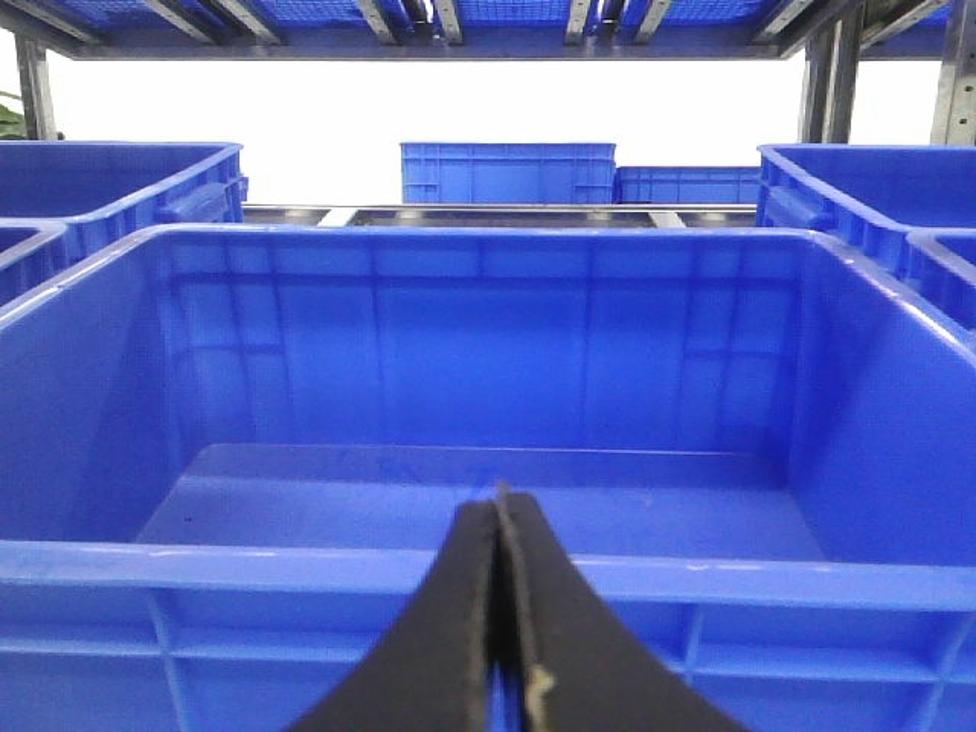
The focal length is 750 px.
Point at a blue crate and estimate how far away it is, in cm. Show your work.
Position in the image: (443, 171)
Endpoints: (403, 173), (612, 173)
Apparent size = 612 − 403 = 209 px
Actual size ≈ 42.1 cm
Depth = focal length × actual size ÷ apparent size = 750 × 42.1 ÷ 209 = 151.1 cm
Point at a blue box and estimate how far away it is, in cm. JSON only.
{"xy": [659, 183], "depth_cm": 184.1}
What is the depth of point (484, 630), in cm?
7.9
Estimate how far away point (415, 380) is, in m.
0.512
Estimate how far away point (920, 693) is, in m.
0.201
